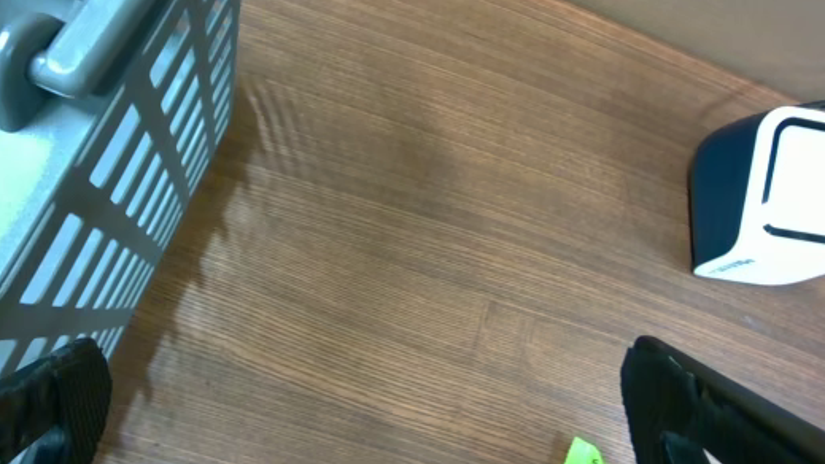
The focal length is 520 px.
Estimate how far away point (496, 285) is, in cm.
38.2
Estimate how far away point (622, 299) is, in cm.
39.5
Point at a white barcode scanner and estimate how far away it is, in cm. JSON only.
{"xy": [778, 166], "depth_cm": 35.7}
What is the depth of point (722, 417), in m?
0.069
